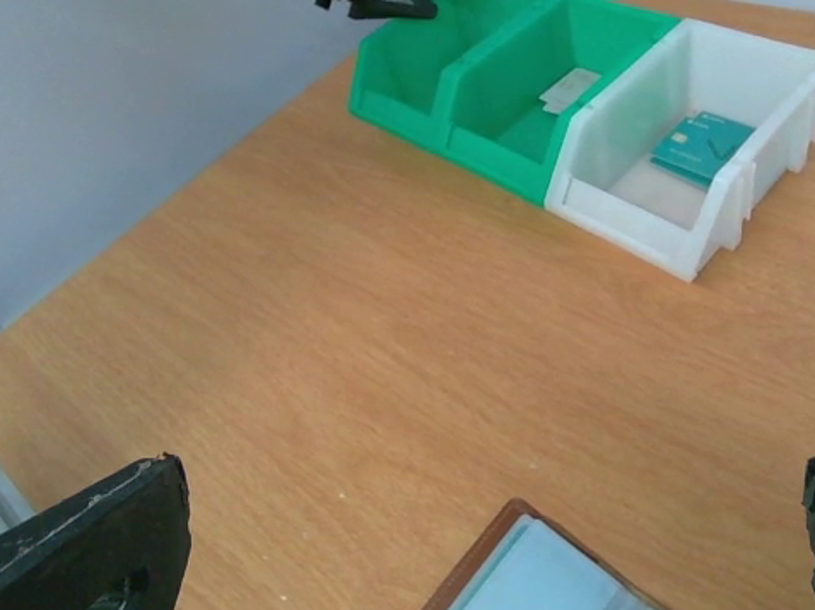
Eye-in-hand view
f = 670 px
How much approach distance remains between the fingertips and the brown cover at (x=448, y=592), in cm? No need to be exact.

Around 16cm forward.

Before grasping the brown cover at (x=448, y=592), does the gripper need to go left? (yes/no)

yes

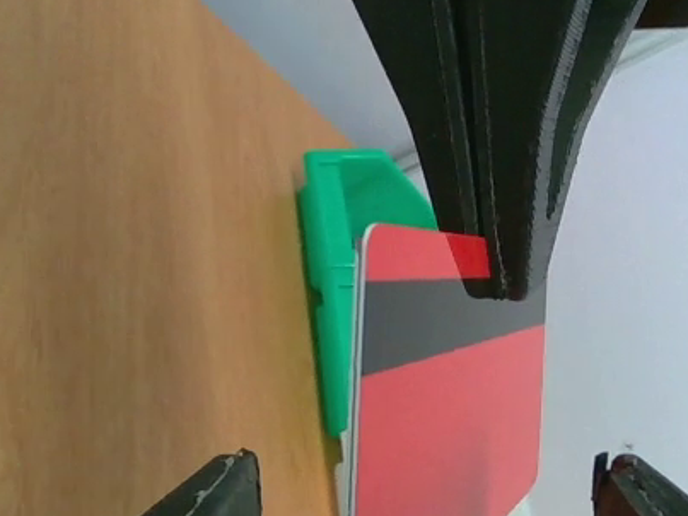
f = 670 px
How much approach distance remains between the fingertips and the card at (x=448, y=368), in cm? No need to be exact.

Around 1cm forward.

